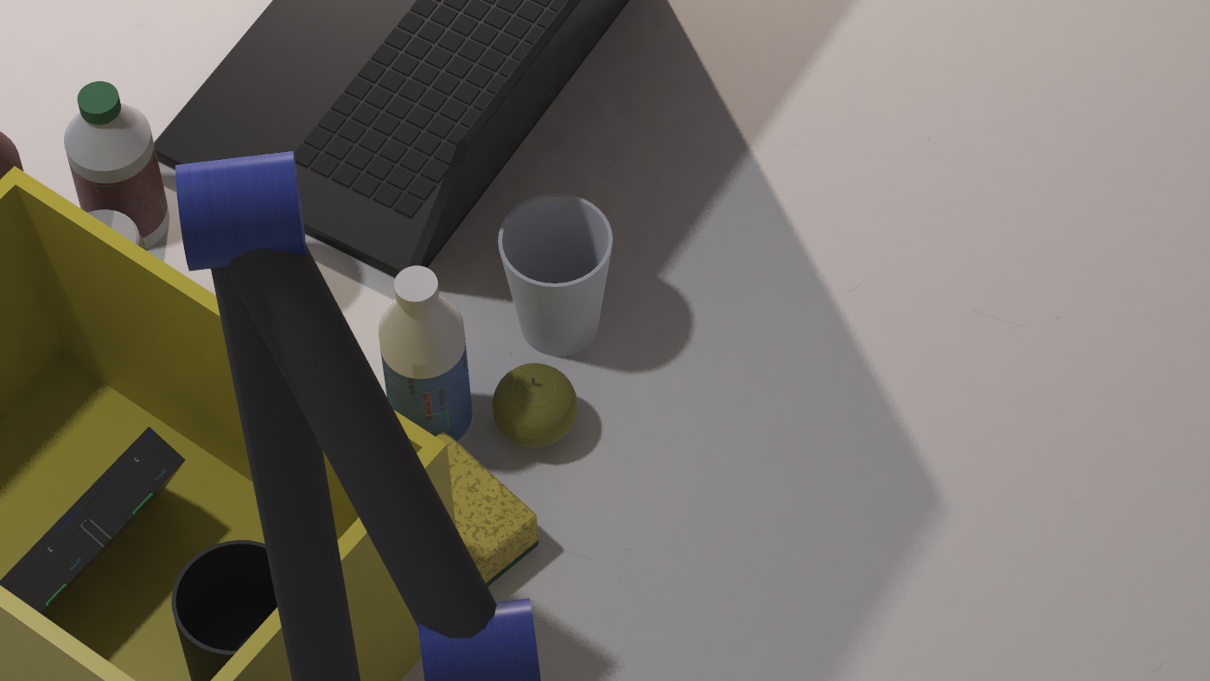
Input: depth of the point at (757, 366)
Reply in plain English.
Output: Roughly 7.6 ft from the viewpoint.
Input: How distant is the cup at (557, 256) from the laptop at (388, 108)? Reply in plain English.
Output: roughly 0.7 ft
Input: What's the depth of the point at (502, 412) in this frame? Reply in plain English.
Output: 7.4 ft, roughly.
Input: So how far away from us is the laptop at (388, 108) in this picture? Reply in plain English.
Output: Maybe 8.0 ft.
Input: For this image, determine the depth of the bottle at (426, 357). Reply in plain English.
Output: About 7.2 ft from the camera.
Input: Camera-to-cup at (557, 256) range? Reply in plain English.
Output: 7.7 ft.
